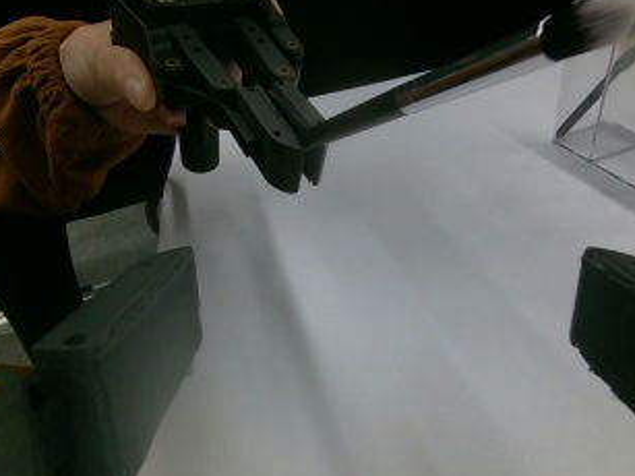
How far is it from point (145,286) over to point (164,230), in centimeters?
Somewhere around 27.2 centimeters.

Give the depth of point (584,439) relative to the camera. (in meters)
I'd estimate 0.165 meters.

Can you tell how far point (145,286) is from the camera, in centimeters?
Somewhere near 7.9 centimeters.

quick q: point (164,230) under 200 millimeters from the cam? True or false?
false

